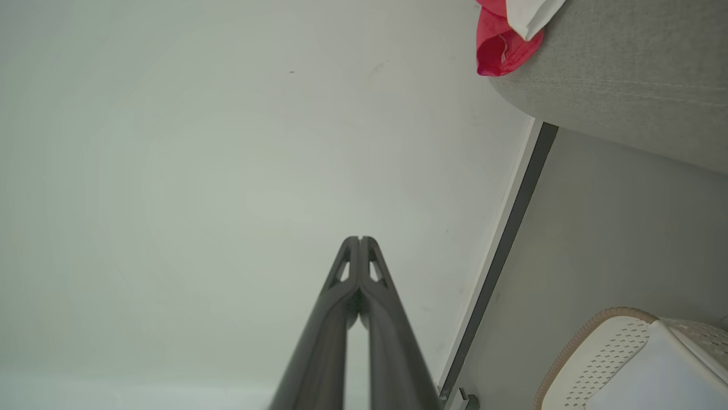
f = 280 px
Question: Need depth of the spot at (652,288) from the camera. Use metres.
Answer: 0.419 m

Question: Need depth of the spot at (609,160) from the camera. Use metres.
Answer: 0.505 m

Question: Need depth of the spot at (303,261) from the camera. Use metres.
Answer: 0.759 m

